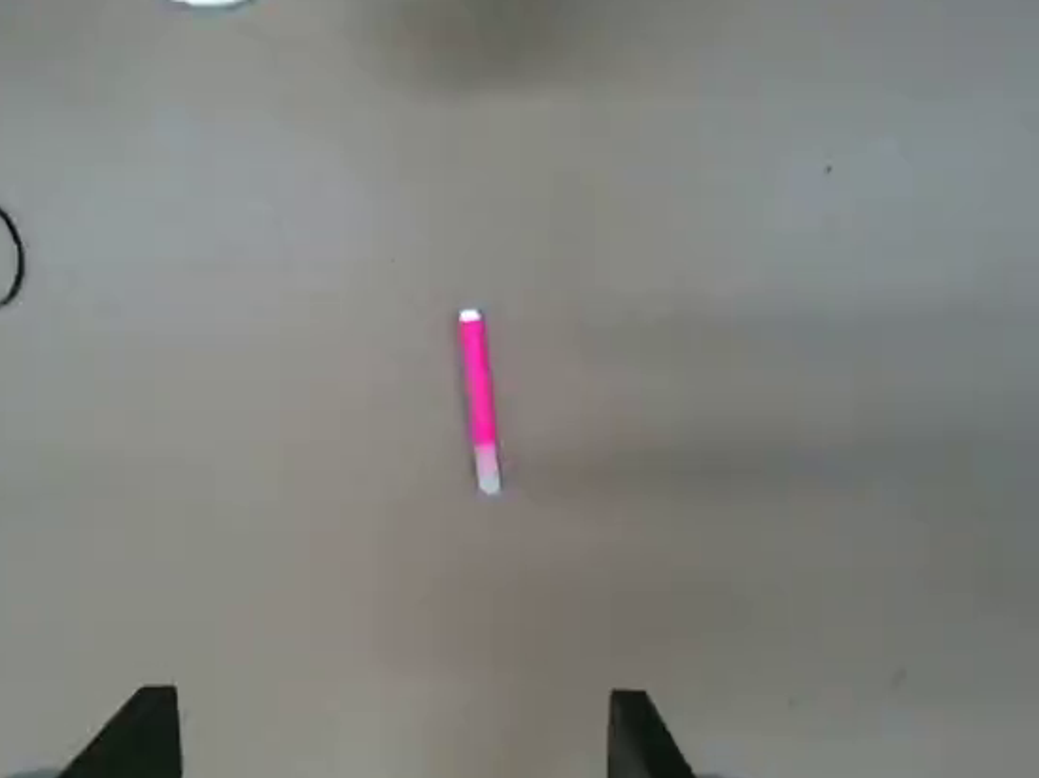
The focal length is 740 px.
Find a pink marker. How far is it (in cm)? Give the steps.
Position in the image: (478, 376)
Edges: (470, 309), (490, 493)
Span in the image = sqrt((490 - 470)^2 + (493 - 309)^2) = 185 px
True span: about 13.5 cm
Depth = focal length * true span / span in the image = 740 * 13.5 / 185 = 54.0 cm
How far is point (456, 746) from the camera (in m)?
0.609
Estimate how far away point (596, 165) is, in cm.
49.2
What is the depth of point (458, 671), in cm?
59.1
